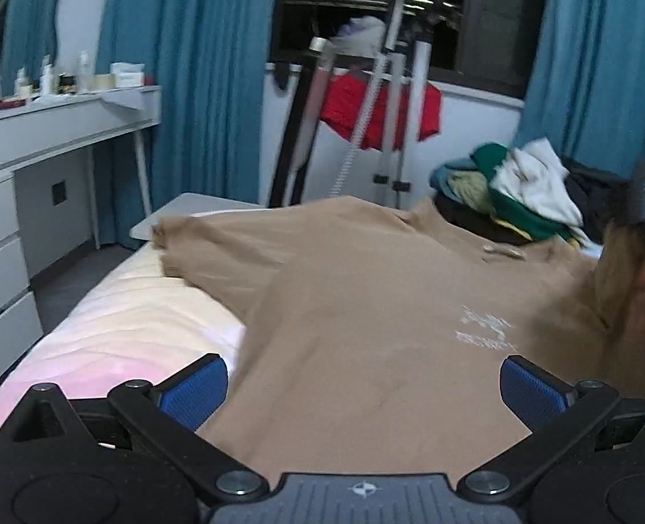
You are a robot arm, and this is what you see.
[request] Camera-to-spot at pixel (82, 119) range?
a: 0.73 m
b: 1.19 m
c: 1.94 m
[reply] b: 1.19 m
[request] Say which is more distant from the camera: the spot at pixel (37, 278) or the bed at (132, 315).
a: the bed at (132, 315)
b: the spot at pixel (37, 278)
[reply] b: the spot at pixel (37, 278)
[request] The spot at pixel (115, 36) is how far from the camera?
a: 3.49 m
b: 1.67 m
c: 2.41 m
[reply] b: 1.67 m
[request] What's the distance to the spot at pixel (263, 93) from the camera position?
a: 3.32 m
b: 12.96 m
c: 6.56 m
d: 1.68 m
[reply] d: 1.68 m
